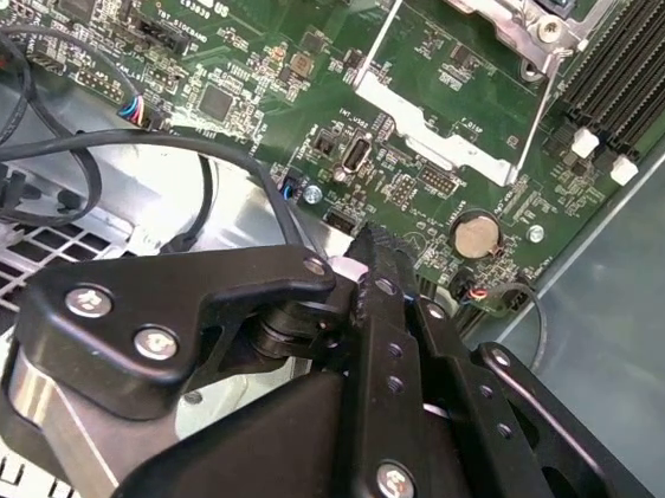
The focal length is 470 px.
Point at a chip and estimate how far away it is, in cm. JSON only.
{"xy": [214, 105], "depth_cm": 18.7}
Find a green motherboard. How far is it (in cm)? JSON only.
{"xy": [257, 73], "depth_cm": 18.2}
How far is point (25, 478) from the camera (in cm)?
17.1
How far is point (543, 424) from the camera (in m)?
0.104
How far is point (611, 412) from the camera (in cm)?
15.4
